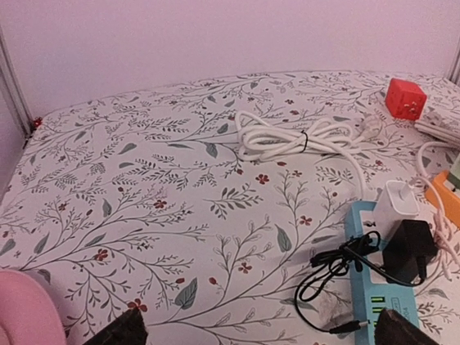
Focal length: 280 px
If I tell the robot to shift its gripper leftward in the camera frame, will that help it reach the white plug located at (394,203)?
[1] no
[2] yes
1

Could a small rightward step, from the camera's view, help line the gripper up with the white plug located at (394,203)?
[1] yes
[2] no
1

